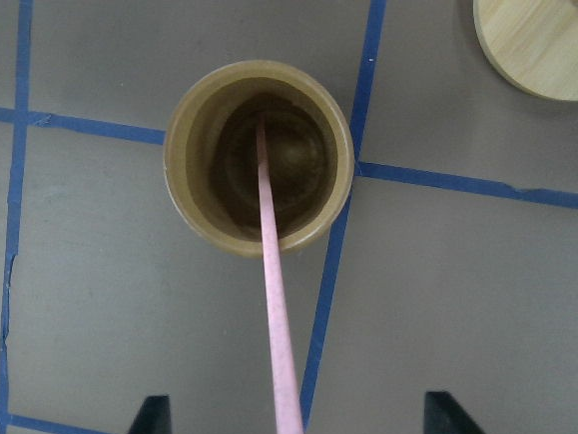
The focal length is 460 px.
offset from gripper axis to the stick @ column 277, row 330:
0.6 centimeters left, then 2.5 centimeters up.
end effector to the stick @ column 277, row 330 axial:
0.6 centimeters.
